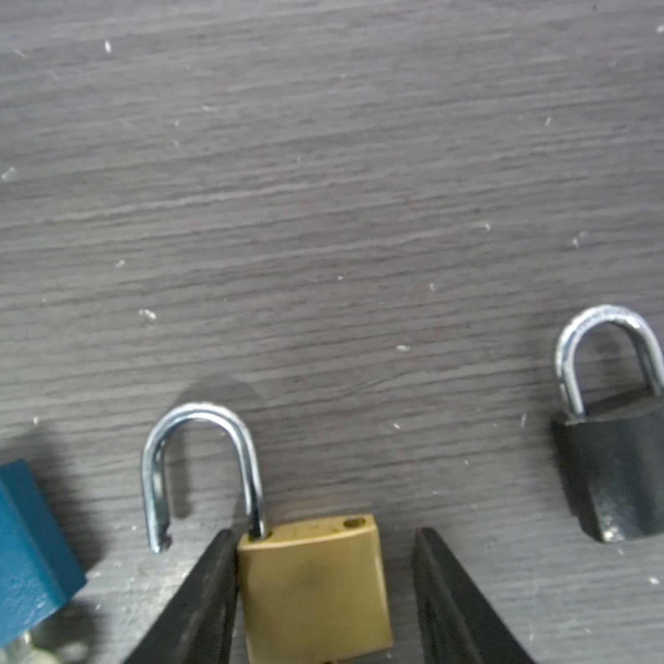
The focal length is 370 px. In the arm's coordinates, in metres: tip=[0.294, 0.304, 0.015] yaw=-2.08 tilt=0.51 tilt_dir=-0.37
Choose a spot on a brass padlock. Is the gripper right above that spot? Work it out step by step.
Brass padlock: at (315, 587)
Where the gripper would land: (323, 548)
Gap right in the image ≈ -0.002 m
Gap up in the image ≈ -0.005 m
Image right, in the arm's axes = (cos(yaw), sin(yaw)) = (cos(-2.08), sin(-2.08)) = (-0.487, -0.873)
Image up, in the arm's axes = (-sin(yaw), cos(yaw)) = (0.873, -0.487)
Move = gap right × image right + gap up × image up = -0.002 × (-0.487, -0.873) + (-0.005) × (0.873, -0.487) = (-0.003, 0.004) m
Goal = tip + move = (0.294, 0.304) + (-0.003, 0.004) = (0.291, 0.308) m
Distance to move = √((-0.003)² + 0.004²) = 0.005 m
Lined up (within 0.02 m)? 0.005 < 0.02, so yes
